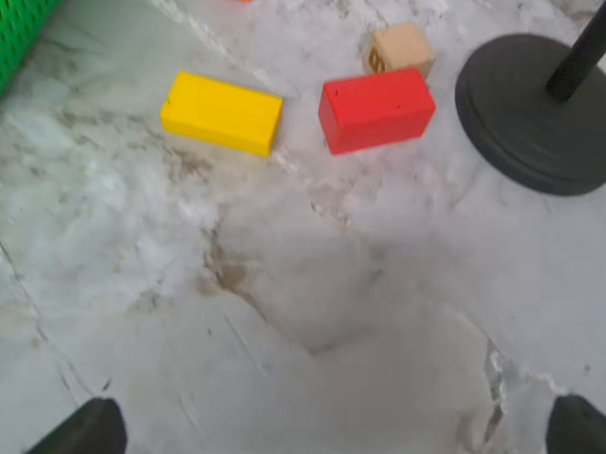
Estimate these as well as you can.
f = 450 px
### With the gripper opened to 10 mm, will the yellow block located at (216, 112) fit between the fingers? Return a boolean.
false

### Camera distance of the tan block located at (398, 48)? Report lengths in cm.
26.2 cm

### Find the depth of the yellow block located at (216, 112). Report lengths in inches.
9.4 in

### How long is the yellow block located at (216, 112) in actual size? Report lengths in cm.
5.9 cm

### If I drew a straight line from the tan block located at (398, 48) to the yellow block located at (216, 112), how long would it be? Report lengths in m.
0.109 m

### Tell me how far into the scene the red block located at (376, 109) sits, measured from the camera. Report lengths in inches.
9.4 in

